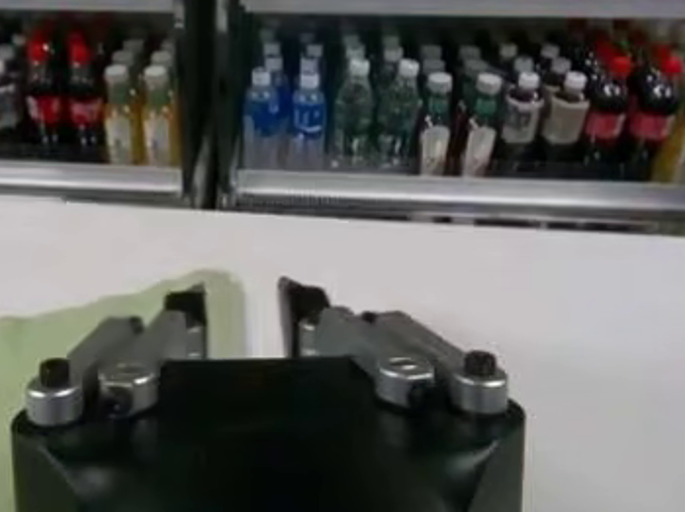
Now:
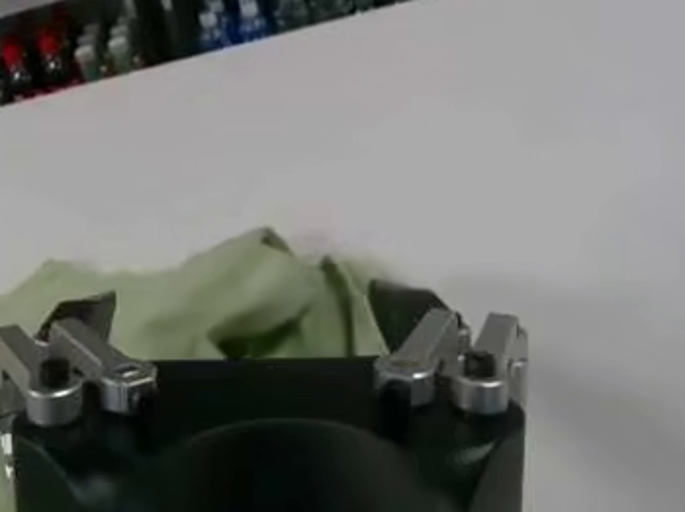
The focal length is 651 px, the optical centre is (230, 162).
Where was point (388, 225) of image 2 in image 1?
out of view
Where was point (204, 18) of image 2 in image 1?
[257, 75]
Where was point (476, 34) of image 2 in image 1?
[670, 346]
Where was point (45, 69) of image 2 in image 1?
[69, 78]
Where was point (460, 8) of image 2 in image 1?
[639, 278]
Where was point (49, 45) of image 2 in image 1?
[81, 54]
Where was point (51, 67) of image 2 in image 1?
[76, 78]
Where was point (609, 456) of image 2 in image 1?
out of view
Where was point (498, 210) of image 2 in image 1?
out of view
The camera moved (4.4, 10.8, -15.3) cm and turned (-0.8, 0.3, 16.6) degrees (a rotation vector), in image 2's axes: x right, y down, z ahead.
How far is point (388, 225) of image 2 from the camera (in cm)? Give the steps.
In image 1: out of view, so can't triangulate
Estimated depth ~ 31.3 cm
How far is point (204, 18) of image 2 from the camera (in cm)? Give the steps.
In image 1: (257, 75)
Lens distortion: small
Without the rotation = (257, 75) rotated by (0.8, -0.3, -16.6) degrees = (226, 62)
Shift in y = 62 - 18 = 44 px
Pixels from centre = 62 - 162 = -100 px
Depth = (focal length * move down - pixels from centre * move ahead) / shift = (651 * 10.8 - (-100) * (-15.3)) / 44 = (7030.8 - 1530) / 44 = 5500.8 / 44 = 125.0 cm
